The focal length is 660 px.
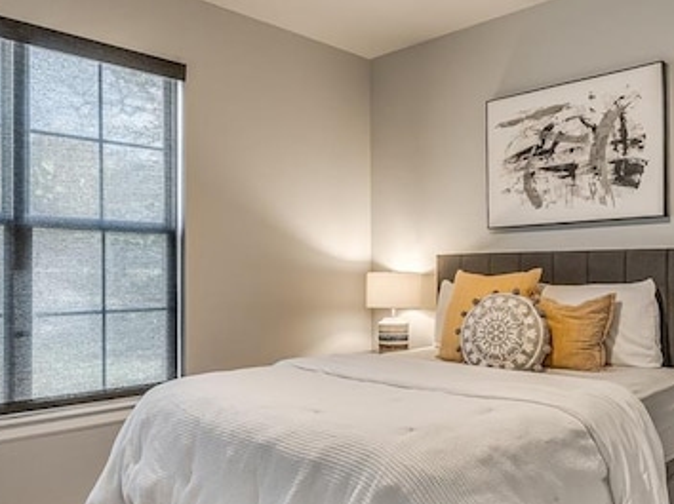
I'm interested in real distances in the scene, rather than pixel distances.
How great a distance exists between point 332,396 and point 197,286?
5.45ft

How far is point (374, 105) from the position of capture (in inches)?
187

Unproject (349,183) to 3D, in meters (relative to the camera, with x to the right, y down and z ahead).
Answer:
(0.09, -0.48, 4.59)

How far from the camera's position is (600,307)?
3027 millimetres

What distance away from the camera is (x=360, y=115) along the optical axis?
4.71 meters

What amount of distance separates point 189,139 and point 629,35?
2413 mm

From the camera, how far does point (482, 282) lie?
340 centimetres

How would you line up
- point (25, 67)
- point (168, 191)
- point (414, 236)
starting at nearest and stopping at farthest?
point (25, 67)
point (168, 191)
point (414, 236)

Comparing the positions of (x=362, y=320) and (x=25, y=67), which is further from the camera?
(x=362, y=320)

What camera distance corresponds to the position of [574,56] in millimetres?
3642

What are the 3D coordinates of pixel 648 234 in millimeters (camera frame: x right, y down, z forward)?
(1597, -88, 3364)

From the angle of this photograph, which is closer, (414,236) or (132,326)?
(132,326)

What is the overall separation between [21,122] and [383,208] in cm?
242

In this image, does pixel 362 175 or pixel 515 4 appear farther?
pixel 362 175

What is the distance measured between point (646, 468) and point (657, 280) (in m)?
1.33

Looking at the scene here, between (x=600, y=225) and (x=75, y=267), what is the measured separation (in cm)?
273

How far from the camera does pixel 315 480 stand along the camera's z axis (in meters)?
1.70

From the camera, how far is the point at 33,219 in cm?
306

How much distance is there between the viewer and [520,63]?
3878 mm

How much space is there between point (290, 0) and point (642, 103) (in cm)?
199

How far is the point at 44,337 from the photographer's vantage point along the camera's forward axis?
3.10 metres

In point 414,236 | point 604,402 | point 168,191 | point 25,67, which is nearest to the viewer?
point 604,402

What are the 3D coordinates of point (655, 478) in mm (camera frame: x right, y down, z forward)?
(1041, 739, 2131)
